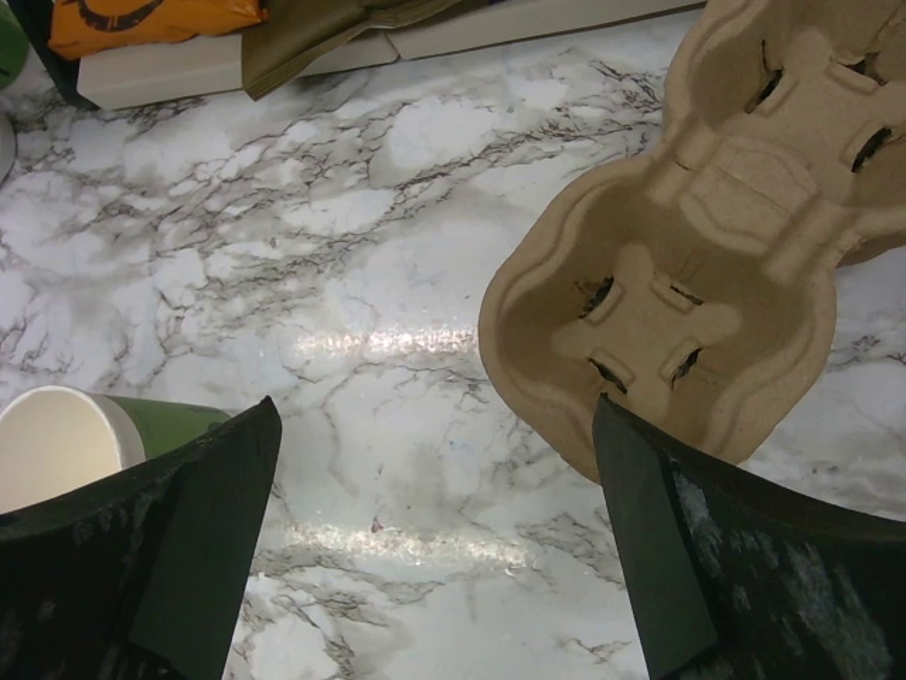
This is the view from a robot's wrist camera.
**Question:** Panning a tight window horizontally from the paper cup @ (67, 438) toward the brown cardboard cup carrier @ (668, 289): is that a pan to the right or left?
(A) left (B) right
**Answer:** (B) right

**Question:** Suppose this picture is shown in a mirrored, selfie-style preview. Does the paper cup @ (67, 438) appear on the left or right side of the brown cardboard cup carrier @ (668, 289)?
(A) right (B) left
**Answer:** (A) right

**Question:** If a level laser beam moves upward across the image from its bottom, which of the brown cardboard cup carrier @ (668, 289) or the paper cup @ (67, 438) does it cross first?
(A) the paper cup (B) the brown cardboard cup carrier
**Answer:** (A) the paper cup

